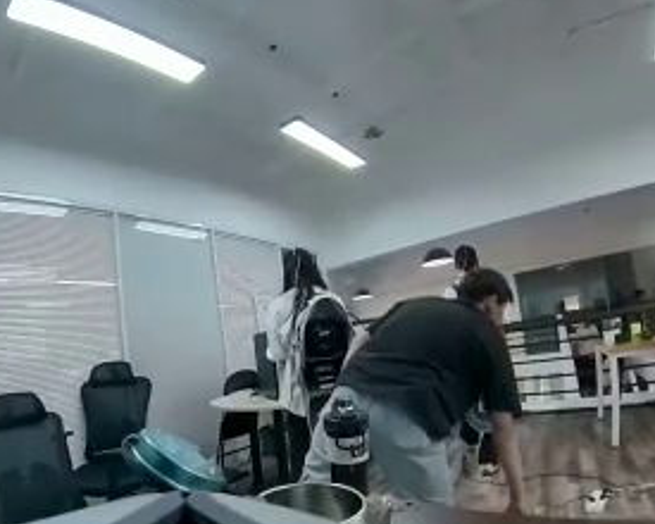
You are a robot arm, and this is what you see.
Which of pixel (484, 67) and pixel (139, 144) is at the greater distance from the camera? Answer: pixel (484, 67)
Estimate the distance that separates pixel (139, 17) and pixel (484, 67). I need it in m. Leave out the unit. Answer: 3.5
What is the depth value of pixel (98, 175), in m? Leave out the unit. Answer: 2.6
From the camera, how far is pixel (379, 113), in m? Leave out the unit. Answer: 4.6
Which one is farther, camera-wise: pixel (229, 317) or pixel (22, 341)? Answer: pixel (229, 317)
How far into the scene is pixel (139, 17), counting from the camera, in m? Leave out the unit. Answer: 2.3
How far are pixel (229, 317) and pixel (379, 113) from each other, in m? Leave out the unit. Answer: 3.1
